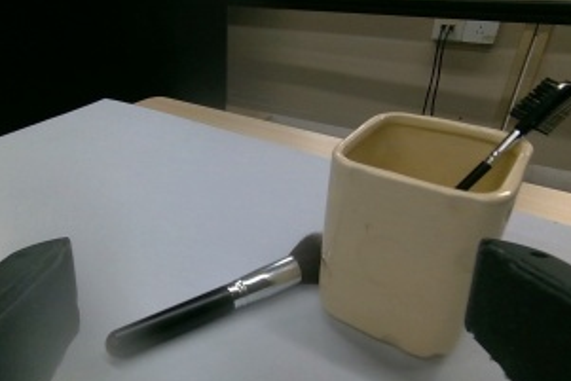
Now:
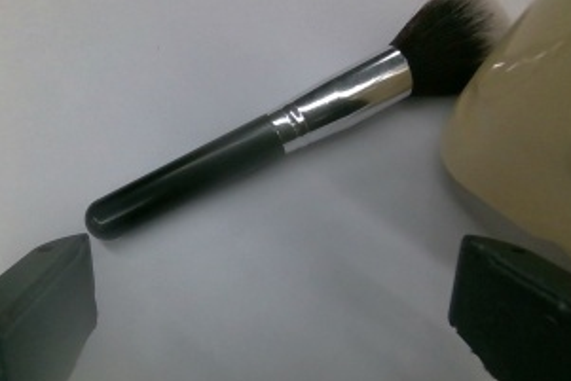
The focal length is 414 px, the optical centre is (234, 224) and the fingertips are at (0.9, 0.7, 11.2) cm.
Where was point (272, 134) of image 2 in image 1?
[228, 295]
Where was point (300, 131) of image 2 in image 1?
[243, 294]
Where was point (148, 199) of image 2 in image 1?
[149, 328]
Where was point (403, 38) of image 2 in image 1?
[294, 252]
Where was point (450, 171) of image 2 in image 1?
[329, 311]
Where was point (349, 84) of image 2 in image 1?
[268, 271]
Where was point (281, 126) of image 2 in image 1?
[233, 291]
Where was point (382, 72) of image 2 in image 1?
[284, 266]
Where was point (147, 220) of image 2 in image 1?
[145, 345]
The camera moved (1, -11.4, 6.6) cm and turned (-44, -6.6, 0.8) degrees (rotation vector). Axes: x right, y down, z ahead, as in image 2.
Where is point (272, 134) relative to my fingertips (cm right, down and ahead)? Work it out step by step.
In image 1: (228, 295)
Lens distortion: small
With the camera's turn undone = (228, 295) rotated by (44, 6.6, -0.8) degrees = (281, -59)
Parallax in y = -59 − 134 = -193 px
Pixels from centre = -59 − 224 = -283 px
Depth = (focal length × move down − pixels from centre × move ahead) / parallax = (414 × (-11.4) − (-283) × 6.6) / (-193) = (-4719.6 − (-1867.8)) / (-193) = -2851.8 / (-193) = 14.8 cm
Right of the camera = (x − centre x) × depth / focal length = (272 − 234) × 14.8 / 414 = 1.4 cm
Down from the camera = (y − centre y) × depth / focal length = (134 − 224) × 14.8 / 414 = -3.2 cm
Offset = (right, down, depth) − fingertips = (1.4, -3.2, 14.8) − (0.9, 0.7, 11.2) = (0.5, -3.9, 3.6) cm
Between the fingers? no
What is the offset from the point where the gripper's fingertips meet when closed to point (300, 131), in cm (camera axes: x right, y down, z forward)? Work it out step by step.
In image 1: (243, 294)
Lens distortion: small
With the camera's turn undone = (243, 294) rotated by (44, 6.6, -0.8) degrees = (299, -62)
Parallax in y = -62 − 131 = -193 px
Pixels from centre = -62 − 224 = -286 px
Depth = (focal length × move down − pixels from centre × move ahead) / parallax = (414 × (-11.4) − (-286) × 6.6) / (-193) = (-4719.6 − (-1887.6)) / (-193) = -2832 / (-193) = 14.7 cm
Right of the camera = (x − centre x) × depth / focal length = (300 − 234) × 14.7 / 414 = 2.3 cm
Down from the camera = (y − centre y) × depth / focal length = (131 − 224) × 14.7 / 414 = -3.3 cm
Offset = (right, down, depth) − fingertips = (2.3, -3.3, 14.7) − (0.9, 0.7, 11.2) = (1.4, -4.0, 3.5) cm
Between the fingers? no
